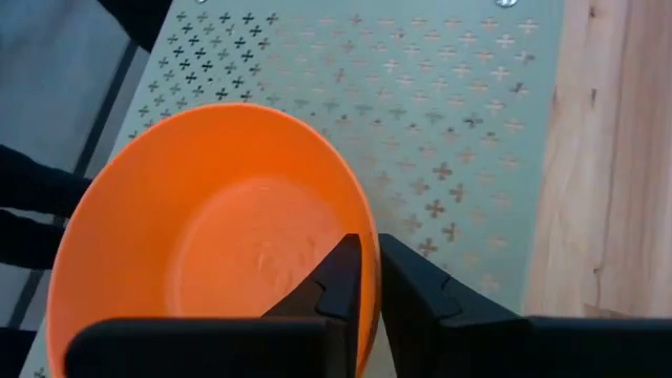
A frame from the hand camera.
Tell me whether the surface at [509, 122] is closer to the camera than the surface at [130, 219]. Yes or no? No.
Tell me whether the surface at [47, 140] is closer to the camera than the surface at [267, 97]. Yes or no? No.
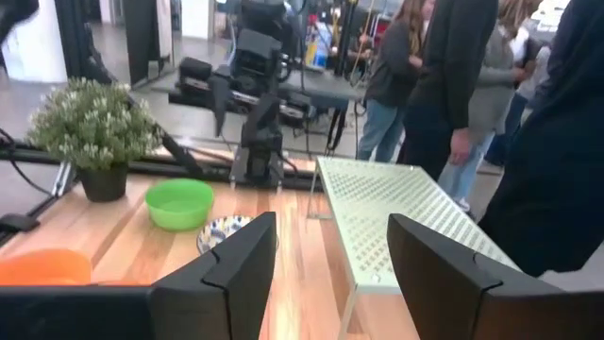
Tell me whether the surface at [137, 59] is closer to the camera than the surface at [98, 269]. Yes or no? No.
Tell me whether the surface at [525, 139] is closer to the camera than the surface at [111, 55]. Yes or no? Yes.
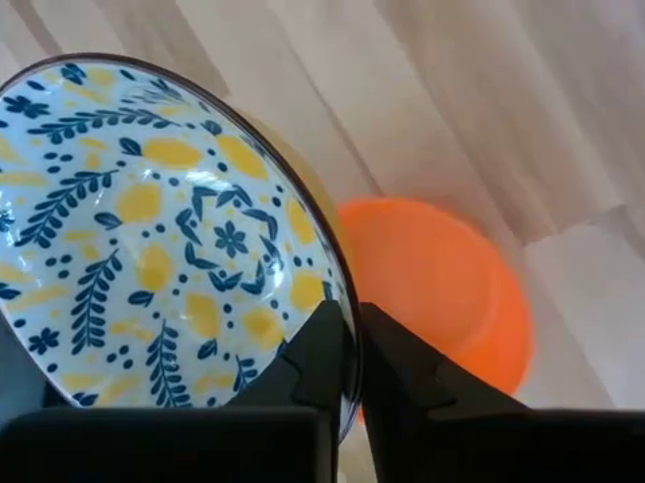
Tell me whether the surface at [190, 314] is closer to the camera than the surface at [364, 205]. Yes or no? Yes.
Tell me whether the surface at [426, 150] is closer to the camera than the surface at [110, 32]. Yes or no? Yes.
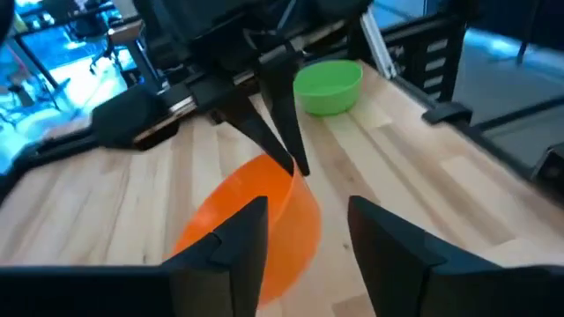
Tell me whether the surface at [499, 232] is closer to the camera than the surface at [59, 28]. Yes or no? Yes.
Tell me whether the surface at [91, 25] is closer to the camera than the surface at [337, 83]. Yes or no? No.
